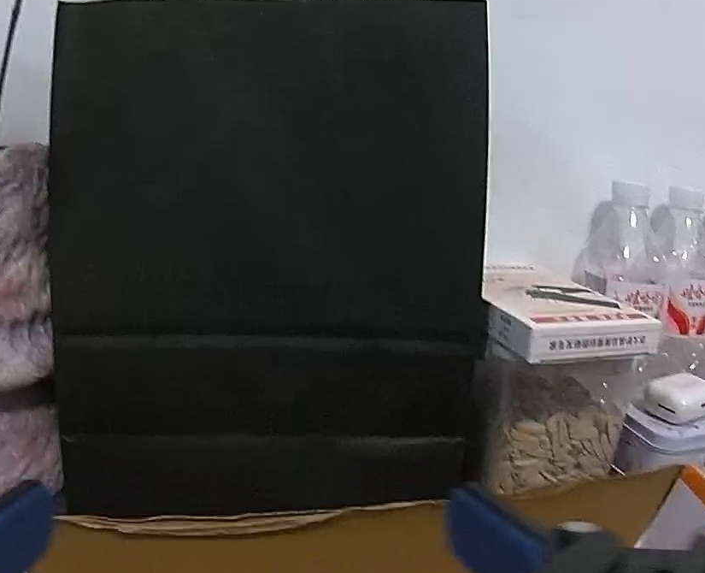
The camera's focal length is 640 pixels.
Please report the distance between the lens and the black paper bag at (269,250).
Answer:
35.5 centimetres
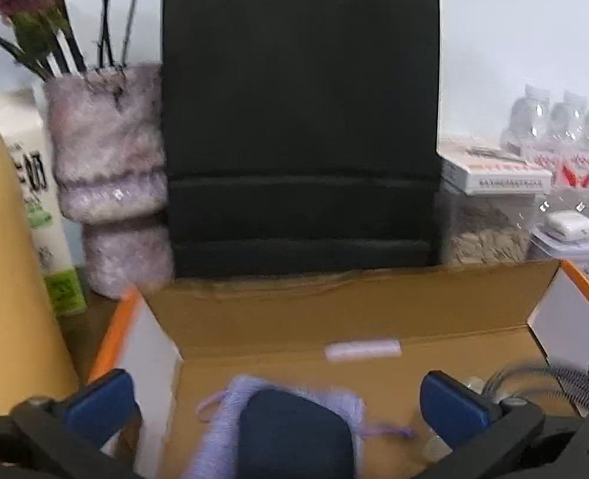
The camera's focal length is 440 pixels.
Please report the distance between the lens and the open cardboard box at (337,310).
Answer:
30.6 centimetres
